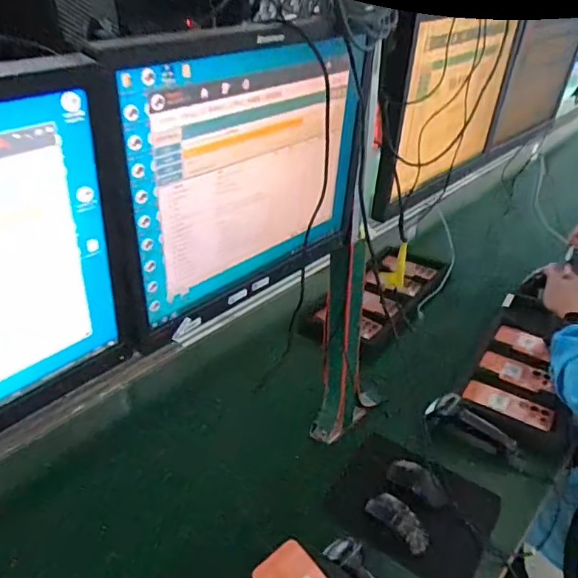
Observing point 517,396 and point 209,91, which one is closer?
point 209,91

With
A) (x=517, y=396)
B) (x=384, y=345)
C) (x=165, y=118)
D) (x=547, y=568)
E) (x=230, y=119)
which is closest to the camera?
(x=165, y=118)

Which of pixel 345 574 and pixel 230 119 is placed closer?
pixel 230 119

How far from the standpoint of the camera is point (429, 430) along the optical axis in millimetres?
984

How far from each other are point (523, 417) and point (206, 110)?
0.908 m

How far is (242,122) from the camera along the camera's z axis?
520 millimetres

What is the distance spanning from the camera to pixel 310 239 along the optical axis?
70.8 centimetres

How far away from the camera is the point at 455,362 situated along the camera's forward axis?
1.178 metres

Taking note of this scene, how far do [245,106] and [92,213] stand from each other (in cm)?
18.7

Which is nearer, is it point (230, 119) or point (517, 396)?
point (230, 119)

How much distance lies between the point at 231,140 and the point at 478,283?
1103mm

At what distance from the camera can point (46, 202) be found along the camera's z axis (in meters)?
0.493

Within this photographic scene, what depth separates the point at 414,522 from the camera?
0.823m

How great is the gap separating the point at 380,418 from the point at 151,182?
798mm

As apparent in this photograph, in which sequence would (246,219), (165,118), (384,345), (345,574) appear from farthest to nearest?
1. (384,345)
2. (345,574)
3. (246,219)
4. (165,118)

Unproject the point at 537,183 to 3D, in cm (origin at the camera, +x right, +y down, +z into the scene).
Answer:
(67.3, -28.5, 137.6)

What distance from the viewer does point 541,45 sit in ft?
3.780

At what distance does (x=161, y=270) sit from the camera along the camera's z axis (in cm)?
53.1

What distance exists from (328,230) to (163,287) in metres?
0.285

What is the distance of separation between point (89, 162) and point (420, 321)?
3.360 feet

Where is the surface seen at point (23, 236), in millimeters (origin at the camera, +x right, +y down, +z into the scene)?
(-268, -53, 508)

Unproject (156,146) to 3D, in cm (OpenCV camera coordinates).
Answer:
(-11.9, -12.7, 45.1)

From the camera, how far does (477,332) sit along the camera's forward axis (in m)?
1.234
